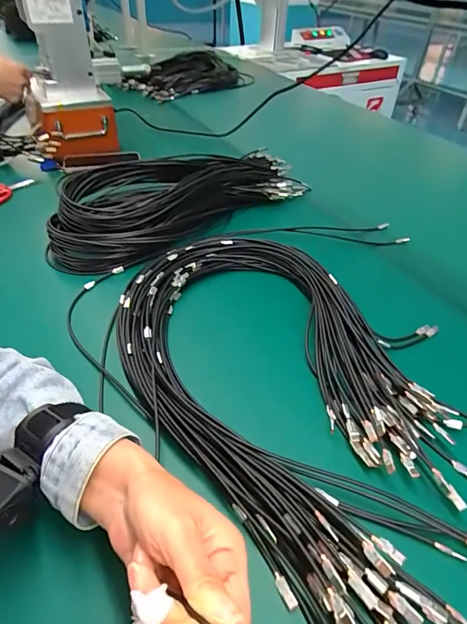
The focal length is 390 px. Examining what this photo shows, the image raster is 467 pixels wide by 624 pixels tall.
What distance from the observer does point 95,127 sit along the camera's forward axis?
90.6cm

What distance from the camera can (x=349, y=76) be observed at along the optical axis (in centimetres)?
210.6

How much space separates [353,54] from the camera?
200.3 cm

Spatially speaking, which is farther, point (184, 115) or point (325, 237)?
point (184, 115)

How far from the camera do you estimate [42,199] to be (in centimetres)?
84.3

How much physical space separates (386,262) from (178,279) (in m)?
0.37

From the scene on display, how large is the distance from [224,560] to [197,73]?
5.793ft

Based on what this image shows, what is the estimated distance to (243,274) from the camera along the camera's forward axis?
0.60 metres

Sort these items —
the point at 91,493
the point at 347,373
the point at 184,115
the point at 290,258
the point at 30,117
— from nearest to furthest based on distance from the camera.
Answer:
the point at 91,493, the point at 347,373, the point at 290,258, the point at 30,117, the point at 184,115

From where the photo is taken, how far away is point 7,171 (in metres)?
0.87

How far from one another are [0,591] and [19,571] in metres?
0.02

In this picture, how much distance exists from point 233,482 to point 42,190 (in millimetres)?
770

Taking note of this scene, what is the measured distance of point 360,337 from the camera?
0.47 meters

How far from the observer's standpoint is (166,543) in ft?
0.69

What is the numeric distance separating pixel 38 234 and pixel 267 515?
795 millimetres

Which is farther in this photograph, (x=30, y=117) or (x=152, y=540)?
(x=30, y=117)

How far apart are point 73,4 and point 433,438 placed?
101.7cm

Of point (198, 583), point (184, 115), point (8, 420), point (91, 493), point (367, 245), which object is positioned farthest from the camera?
point (184, 115)

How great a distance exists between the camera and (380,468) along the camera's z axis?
0.37 m

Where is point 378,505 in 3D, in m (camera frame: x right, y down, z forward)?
(0.126, 0.168, 0.340)

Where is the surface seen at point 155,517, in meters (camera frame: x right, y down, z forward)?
(-0.044, 0.116, 0.221)

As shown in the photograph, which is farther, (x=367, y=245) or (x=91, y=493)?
(x=367, y=245)

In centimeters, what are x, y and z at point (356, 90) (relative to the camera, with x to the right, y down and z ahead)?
(68.3, -122.7, 216.1)
